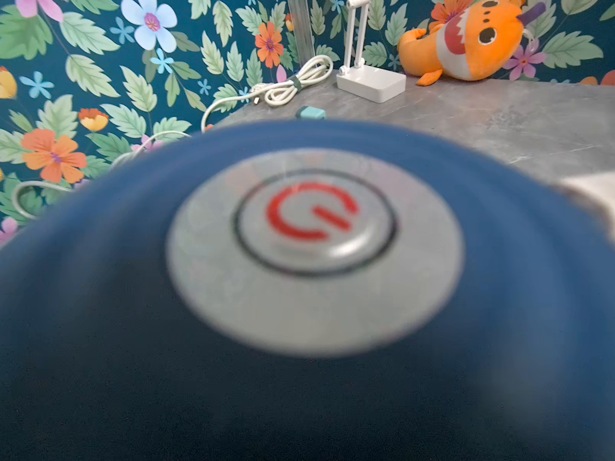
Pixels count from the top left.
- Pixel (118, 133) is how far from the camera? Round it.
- Around 47 centimetres.
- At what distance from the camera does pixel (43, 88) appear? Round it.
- Around 39 centimetres.
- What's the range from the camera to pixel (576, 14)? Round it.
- Around 38 centimetres.
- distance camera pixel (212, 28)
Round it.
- Around 52 centimetres.
